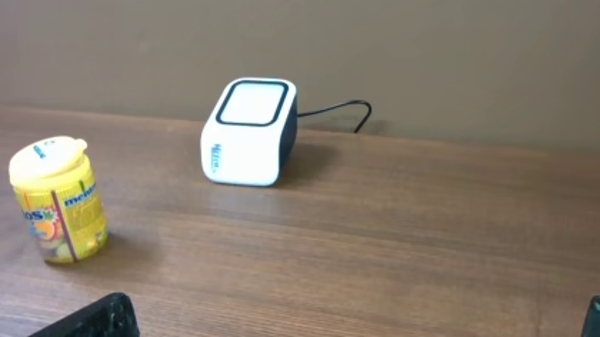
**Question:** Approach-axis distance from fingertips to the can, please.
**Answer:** ~24.7cm

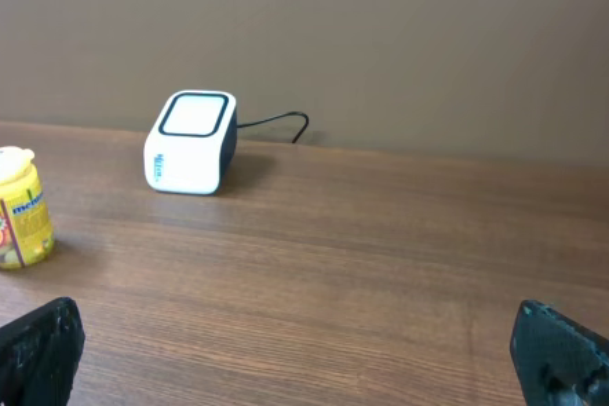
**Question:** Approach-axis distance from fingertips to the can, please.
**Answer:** ~24.7cm

